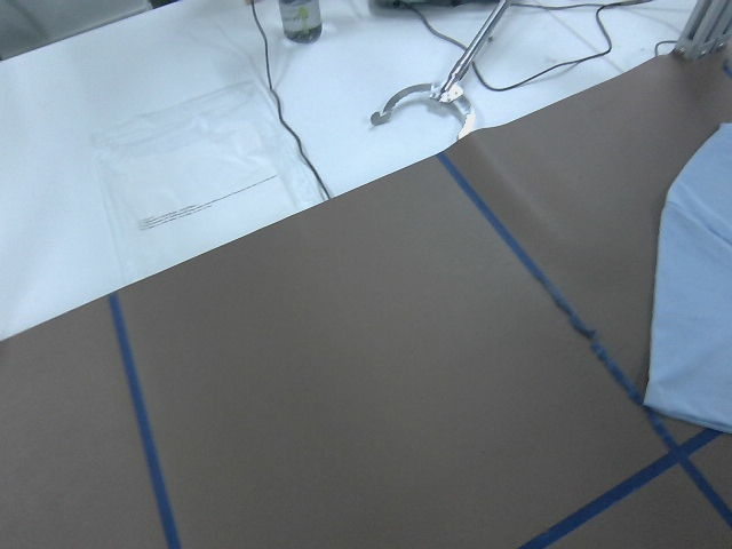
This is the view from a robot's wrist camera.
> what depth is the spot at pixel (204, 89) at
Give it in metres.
0.84
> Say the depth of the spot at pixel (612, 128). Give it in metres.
0.67
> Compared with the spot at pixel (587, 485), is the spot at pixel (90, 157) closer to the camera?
no
